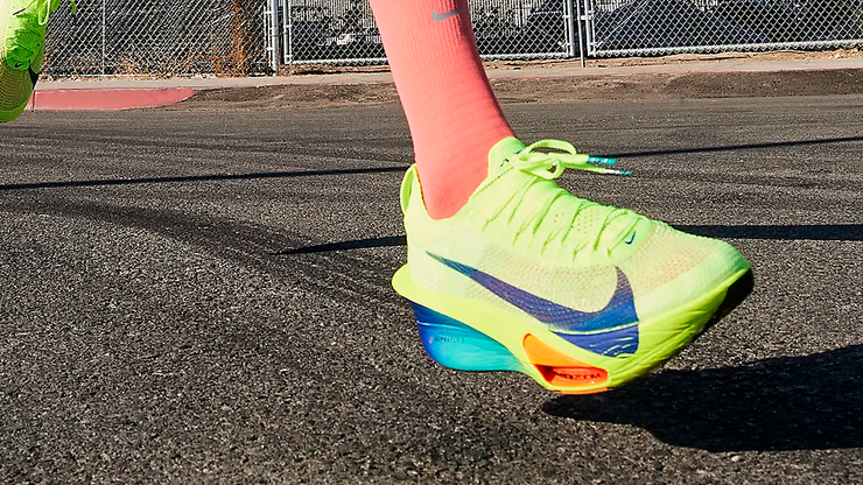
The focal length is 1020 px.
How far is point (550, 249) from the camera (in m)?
0.99
